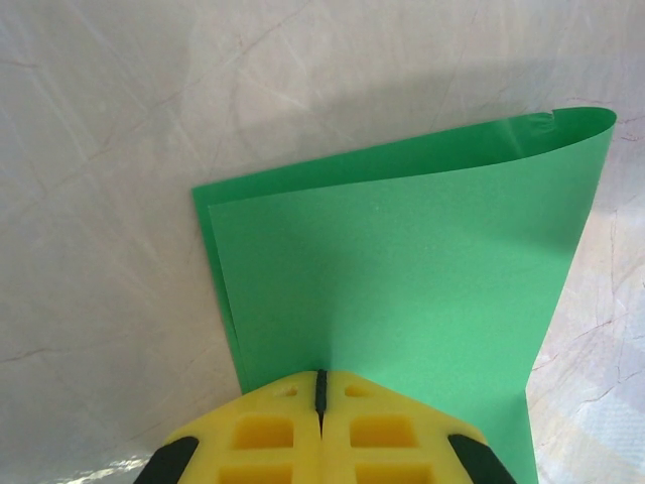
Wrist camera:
> Of pixel [92, 384] and pixel [600, 44], which one is farther from the camera?
pixel [600, 44]
> How far away does pixel [326, 407] sit from the point where this was shot, in centimetres?
7.2
> distance from pixel [398, 306] to pixel [600, 44], in centimetres?
7.2
> From the camera, how far is pixel [398, 306], in centimetres?
8.5
